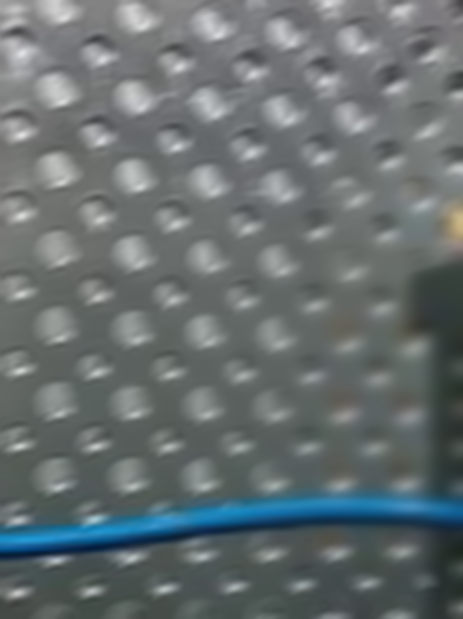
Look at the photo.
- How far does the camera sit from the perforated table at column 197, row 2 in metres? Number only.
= 0.368
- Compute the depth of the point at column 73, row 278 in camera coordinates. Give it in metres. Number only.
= 0.362
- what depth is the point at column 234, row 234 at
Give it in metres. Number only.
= 0.372
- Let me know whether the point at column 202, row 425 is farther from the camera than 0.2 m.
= yes
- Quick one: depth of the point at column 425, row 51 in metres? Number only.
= 0.384
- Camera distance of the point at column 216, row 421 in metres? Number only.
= 0.371
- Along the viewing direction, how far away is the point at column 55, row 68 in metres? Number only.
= 0.360
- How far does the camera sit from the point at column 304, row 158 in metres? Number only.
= 0.376
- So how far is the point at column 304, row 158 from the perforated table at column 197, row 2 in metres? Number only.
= 0.048
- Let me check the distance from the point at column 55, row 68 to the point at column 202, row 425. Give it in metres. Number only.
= 0.100
